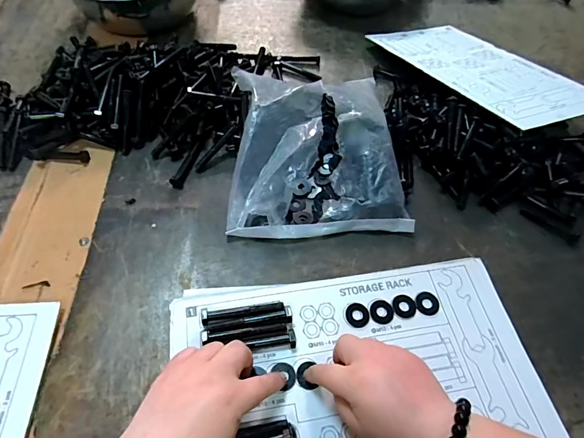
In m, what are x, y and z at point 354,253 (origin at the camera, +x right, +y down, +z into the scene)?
(0.073, 0.041, 0.453)

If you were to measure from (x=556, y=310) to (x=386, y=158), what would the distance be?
25.5cm

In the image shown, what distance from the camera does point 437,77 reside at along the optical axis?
553mm

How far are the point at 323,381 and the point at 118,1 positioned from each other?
64.1 cm

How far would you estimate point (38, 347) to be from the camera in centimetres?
37.0

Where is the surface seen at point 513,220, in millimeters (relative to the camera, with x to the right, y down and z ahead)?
(283, 2, 489)

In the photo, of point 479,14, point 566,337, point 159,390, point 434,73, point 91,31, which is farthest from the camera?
point 479,14

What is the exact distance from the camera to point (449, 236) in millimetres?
471

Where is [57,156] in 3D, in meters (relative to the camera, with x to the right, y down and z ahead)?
(-0.312, -0.083, 0.509)

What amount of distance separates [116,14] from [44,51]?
0.138 metres

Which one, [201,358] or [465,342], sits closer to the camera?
[201,358]

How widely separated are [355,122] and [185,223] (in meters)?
0.243

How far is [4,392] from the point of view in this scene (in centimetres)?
34.7

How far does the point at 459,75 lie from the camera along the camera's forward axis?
56.5 centimetres

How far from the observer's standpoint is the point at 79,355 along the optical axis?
0.371 meters

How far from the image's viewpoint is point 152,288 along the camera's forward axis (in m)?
0.414

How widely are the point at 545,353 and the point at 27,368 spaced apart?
1.680 feet

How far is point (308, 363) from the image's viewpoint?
35.8 centimetres

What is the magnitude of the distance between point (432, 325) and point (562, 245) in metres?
0.221

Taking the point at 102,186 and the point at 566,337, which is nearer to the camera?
the point at 566,337

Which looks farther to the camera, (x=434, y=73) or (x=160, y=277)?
(x=434, y=73)

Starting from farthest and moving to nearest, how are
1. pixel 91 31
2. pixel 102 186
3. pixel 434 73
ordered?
pixel 91 31 → pixel 434 73 → pixel 102 186

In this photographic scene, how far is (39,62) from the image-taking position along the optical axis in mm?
624
